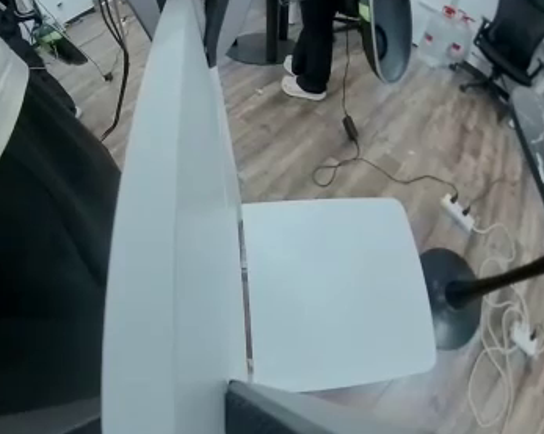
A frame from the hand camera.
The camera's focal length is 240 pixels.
Q: depth from camera for the point at 262,196
A: 107 centimeters.
Q: Depth-wise, how much farther is the point at 108,83 than the point at 319,171?
A: 35 centimeters.
Q: Is the point at 248,155 in front of the point at 314,94, as seen from the camera? Answer yes or no.
A: Yes.
Q: Compute the depth of the point at 394,146 in camera coordinates.
A: 131 centimeters.
Q: From this vantage point, how far off is the point at 297,130?
A: 129 centimeters.
Q: Estimate how far the point at 314,94 lies from the point at 297,130 in the physical scene.
A: 34 centimeters.
